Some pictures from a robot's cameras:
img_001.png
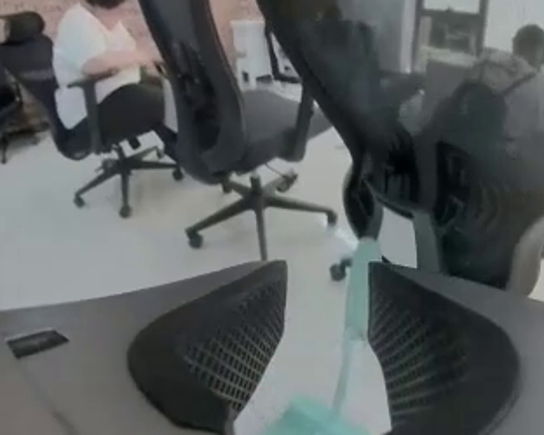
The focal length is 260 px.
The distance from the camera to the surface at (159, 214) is 215 cm.
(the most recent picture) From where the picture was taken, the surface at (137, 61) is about 160 cm away.
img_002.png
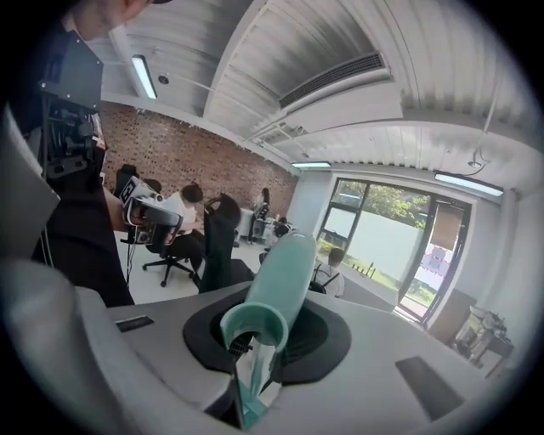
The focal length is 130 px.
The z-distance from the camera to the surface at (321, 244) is 563 cm.
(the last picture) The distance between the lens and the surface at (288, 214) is 715 cm.
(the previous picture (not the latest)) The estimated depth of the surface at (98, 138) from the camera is 173 cm.
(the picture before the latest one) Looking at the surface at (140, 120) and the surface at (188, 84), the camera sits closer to the surface at (188, 84).
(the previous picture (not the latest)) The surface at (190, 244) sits 187 cm from the camera.
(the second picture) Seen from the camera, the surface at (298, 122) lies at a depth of 261 cm.
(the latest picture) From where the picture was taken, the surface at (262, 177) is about 575 cm away.
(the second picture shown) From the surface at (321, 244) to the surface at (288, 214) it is 248 cm.
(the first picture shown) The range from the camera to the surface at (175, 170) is 250 cm.
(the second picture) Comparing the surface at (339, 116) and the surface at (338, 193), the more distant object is the surface at (338, 193).
